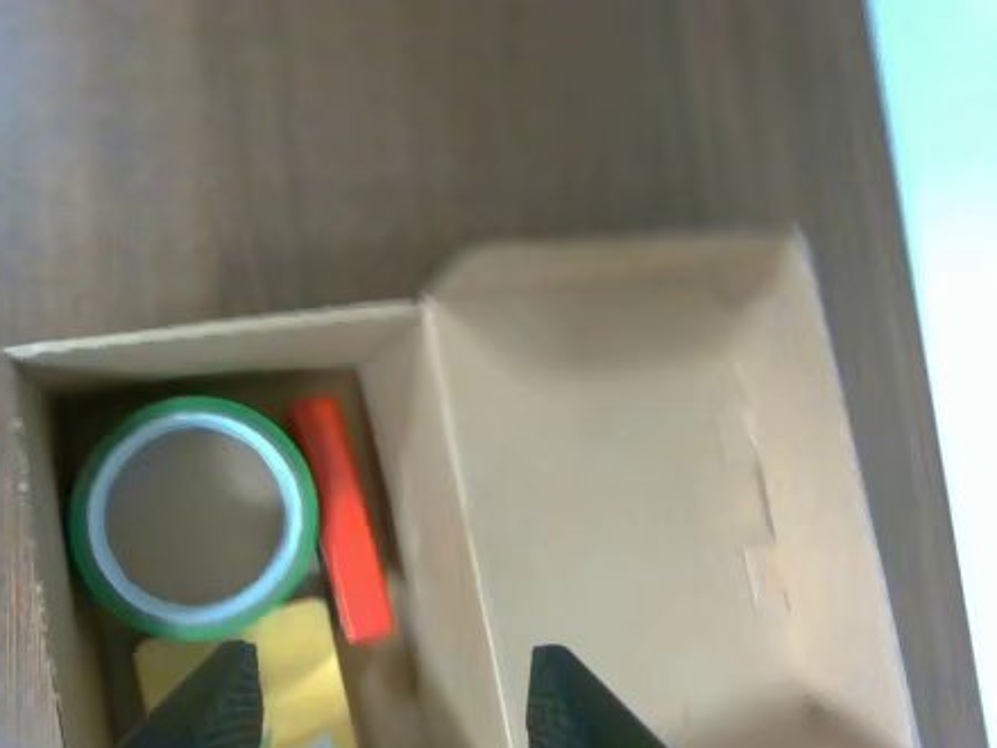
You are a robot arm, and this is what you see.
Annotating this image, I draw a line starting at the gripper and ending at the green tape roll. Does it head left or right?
left

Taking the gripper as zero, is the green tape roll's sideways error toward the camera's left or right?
left

